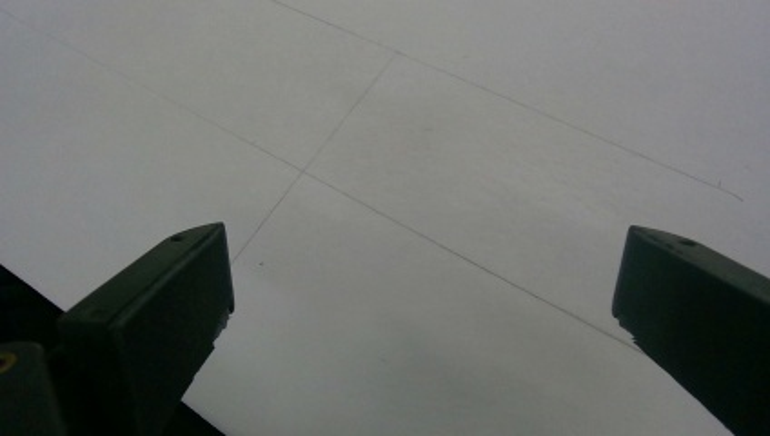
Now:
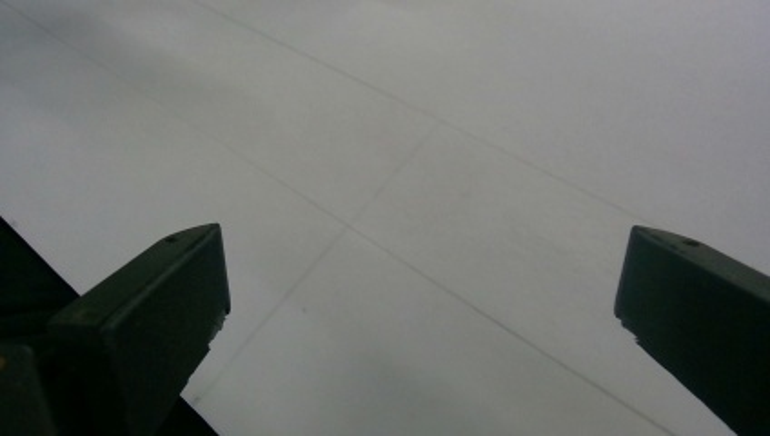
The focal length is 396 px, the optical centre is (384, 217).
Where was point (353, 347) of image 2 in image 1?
[316, 297]
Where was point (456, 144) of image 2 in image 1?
[414, 75]
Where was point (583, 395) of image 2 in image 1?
[555, 322]
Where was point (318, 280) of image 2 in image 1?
[274, 231]
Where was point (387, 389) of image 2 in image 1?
[355, 336]
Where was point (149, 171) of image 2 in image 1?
[74, 129]
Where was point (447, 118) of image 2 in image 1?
[403, 49]
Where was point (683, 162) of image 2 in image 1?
[651, 79]
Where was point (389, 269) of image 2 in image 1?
[349, 213]
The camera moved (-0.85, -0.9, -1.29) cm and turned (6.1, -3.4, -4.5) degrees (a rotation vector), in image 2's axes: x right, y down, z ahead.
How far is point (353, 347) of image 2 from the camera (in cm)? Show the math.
In image 1: (316, 297)
Lens distortion: small
Corrected for the turn = (316, 297) rotated by (-6.1, 3.4, 4.5) degrees = (331, 336)
Parallax in x = 331 - 353 = -22 px
Pixels from centre = 331 - 384 = -53 px
Depth = (focal length · move right - pixels from centre · move ahead) / parallax = (396 · (-0.85) - (-53) · (-1.29)) / (-22) = (-336.6 - 68.37) / (-22) = -404.97 / (-22) = 18.4 cm
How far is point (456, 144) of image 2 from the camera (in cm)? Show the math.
In image 1: (414, 75)
Lens distortion: small
Corrected for the turn = (414, 75) rotated by (-6.1, 3.4, 4.5) degrees = (446, 124)
Parallax in y = 124 - 144 = -20 px
Pixels from centre = 124 - 217 = -93 px
Depth = (focal length · move down - pixels from centre · move ahead) / parallax = (396 · (-0.9) - (-93) · (-1.29)) / (-20) = (-356.4 - 119.97) / (-20) = -476.37 / (-20) = 23.8 cm
